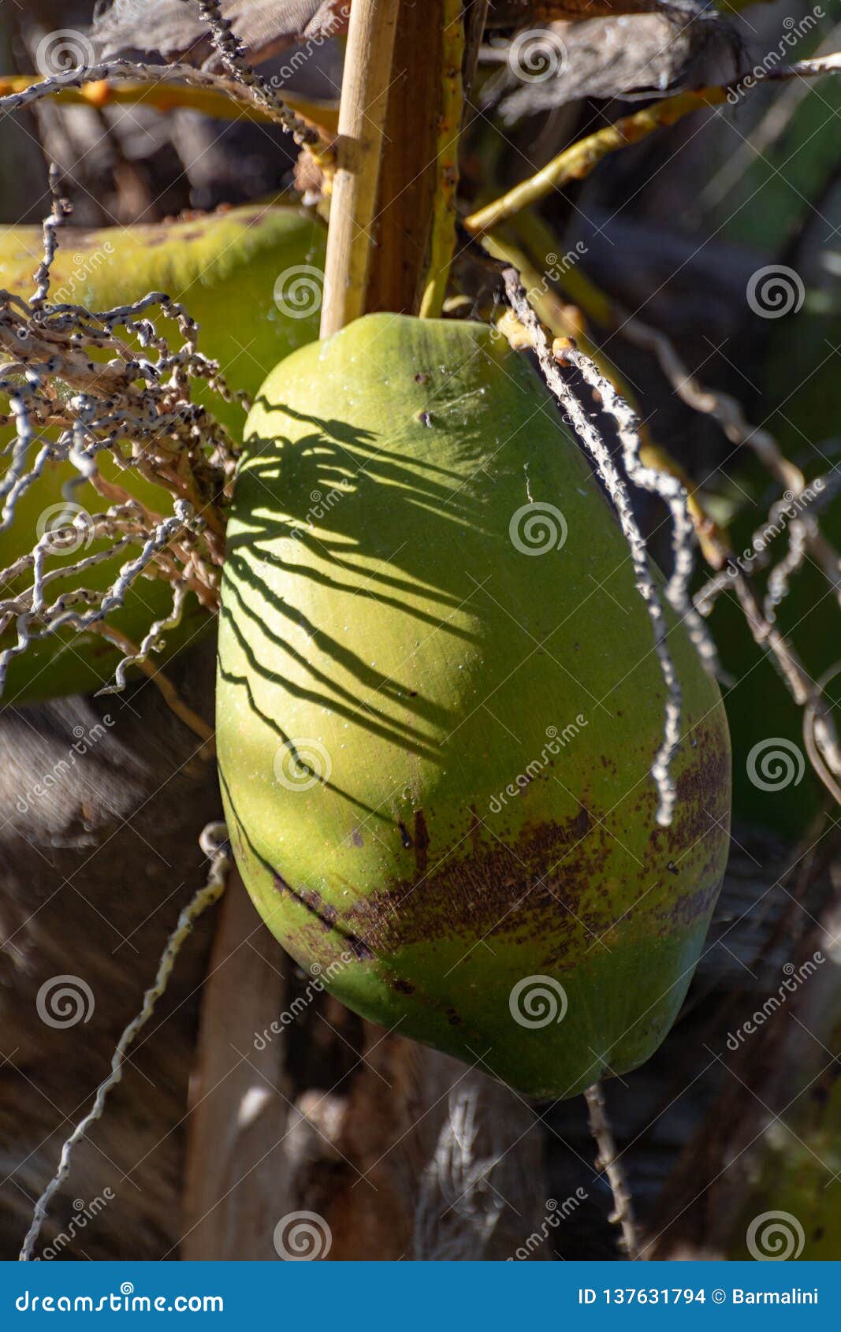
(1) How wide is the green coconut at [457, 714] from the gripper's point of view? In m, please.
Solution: Maybe 0.140 meters.
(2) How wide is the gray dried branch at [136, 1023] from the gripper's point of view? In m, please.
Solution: Maybe 0.006 meters.
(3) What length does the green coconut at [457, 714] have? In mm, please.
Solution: It measures roughly 229 millimeters.
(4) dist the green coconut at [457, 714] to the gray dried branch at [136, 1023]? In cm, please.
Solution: Just about 17.2 centimeters.
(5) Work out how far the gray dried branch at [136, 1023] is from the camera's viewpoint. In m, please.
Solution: Roughly 0.589 meters from the viewpoint.
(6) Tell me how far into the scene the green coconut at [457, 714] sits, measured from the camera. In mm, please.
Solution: Somewhere near 500 millimeters.
